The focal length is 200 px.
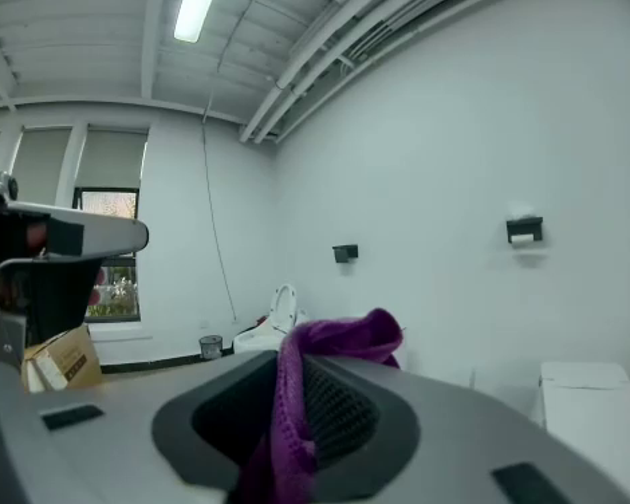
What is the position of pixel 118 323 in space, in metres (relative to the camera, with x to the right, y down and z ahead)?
(-1.921, 0.731, 1.390)

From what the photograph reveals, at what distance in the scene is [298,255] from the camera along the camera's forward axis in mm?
2151

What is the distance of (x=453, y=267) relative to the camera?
3.411 ft

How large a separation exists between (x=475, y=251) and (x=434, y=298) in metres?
0.351

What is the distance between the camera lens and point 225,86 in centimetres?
168.8

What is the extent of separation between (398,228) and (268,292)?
5.302ft

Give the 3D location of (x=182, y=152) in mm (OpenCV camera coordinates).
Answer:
(-1404, -1099, 1770)

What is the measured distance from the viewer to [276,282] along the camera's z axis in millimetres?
2384

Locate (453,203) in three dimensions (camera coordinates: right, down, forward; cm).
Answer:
(78.5, -27.0, 102.7)

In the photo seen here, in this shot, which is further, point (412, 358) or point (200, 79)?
point (200, 79)

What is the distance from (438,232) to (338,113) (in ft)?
4.446

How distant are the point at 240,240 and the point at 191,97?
1752 millimetres

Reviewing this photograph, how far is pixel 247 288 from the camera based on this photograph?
2.147 m

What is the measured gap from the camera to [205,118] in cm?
186.1

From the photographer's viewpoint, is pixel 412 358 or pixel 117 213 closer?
pixel 412 358

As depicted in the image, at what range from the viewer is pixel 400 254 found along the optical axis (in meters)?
1.296

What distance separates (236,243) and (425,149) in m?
1.923

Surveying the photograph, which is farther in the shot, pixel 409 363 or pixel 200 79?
pixel 200 79

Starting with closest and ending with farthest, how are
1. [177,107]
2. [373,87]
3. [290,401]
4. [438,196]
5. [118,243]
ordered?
[290,401], [118,243], [438,196], [373,87], [177,107]

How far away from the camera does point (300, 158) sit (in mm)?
2083

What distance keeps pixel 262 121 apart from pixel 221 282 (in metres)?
1.945

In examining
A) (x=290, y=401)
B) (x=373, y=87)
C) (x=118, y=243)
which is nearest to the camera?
(x=290, y=401)

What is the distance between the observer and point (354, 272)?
5.204ft
